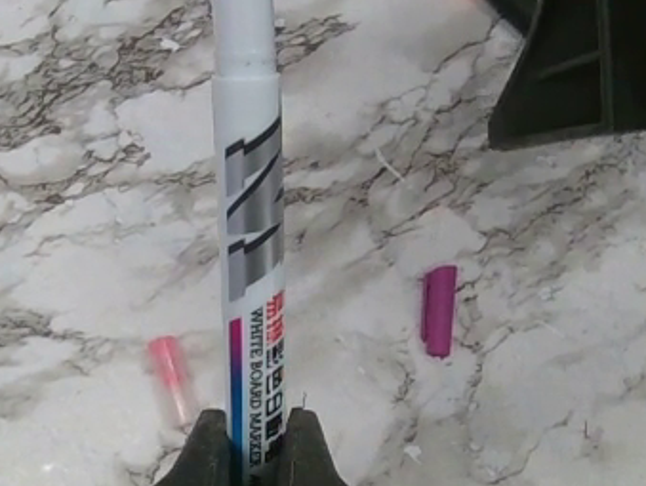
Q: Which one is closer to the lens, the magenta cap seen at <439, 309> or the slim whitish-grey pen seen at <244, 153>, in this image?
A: Checking the magenta cap seen at <439, 309> against the slim whitish-grey pen seen at <244, 153>, the one with less depth is the slim whitish-grey pen.
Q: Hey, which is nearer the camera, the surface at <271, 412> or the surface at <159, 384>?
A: The nearer to the camera, of the surface at <271, 412> and the surface at <159, 384>, is the surface at <271, 412>.
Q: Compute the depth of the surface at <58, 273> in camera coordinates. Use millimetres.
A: From where the picture was taken, the surface at <58, 273> is about 328 millimeters away.
